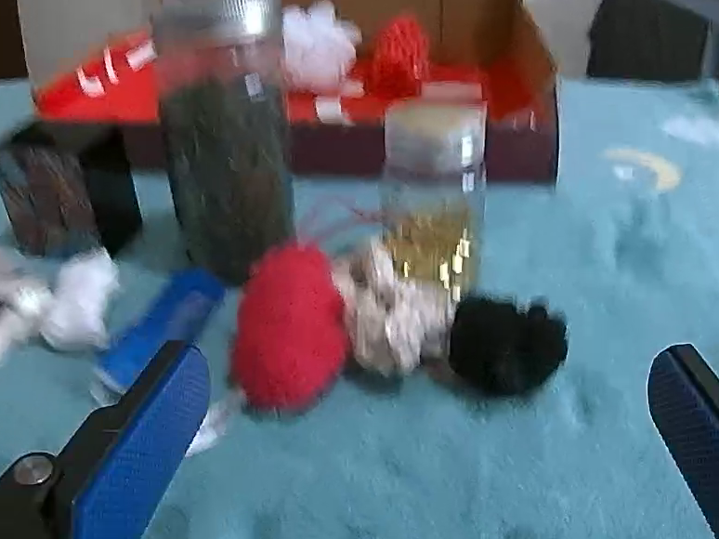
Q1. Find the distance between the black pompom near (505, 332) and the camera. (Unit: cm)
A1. Roughly 18.3 cm from the viewpoint.

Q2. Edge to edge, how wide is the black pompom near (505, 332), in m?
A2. It measures about 0.040 m.

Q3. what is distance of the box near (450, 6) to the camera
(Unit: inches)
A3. 21.3 in.

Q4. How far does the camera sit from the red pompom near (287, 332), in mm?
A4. I'd estimate 184 mm.

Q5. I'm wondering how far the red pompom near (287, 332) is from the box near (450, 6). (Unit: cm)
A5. Roughly 42.8 cm.

